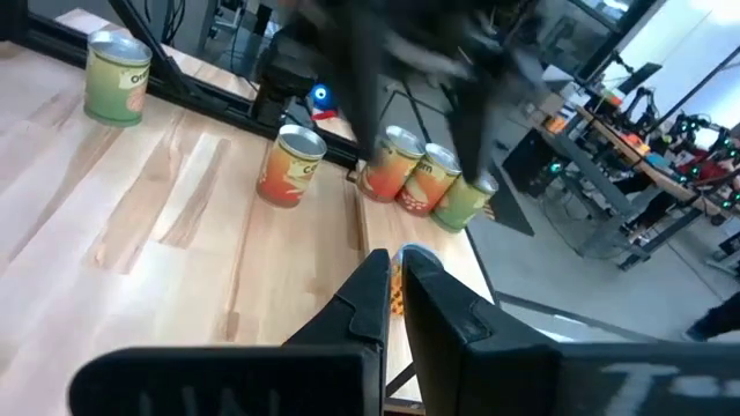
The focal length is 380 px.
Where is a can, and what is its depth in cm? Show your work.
Position in the image: (298, 148)
Endpoints: (271, 203), (308, 129)
Size in the image = sqrt((308 - 271)^2 + (203 - 129)^2) = 83 px
Actual size: about 11.4 cm
Depth = focal length * actual size / size in the image = 380 * 11.4 / 83 = 52.2 cm
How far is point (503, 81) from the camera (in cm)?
25.8
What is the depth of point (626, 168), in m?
3.379
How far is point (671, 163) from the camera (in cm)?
300.2
